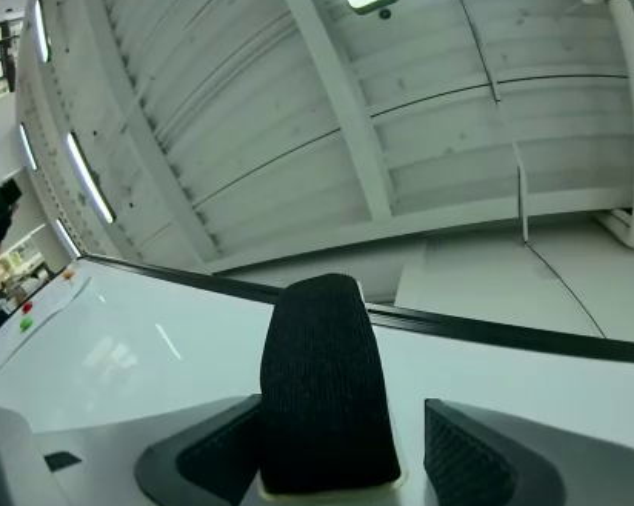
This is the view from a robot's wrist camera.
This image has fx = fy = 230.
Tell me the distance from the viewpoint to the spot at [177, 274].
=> 27.0 cm
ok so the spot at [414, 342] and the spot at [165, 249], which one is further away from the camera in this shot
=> The spot at [165, 249]
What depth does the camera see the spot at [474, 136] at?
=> 93.4 cm
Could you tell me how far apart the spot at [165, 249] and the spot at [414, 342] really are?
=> 320.7 cm
